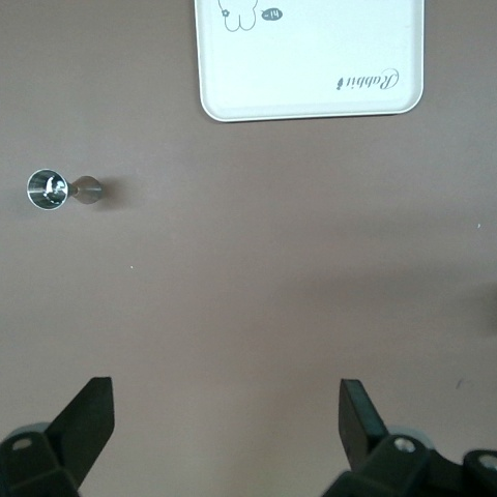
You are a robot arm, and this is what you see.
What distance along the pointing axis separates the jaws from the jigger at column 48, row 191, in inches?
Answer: About 13 inches
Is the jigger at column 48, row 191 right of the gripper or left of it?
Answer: Left
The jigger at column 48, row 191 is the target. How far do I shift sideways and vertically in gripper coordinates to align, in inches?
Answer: 9 inches to the left, then 4 inches up
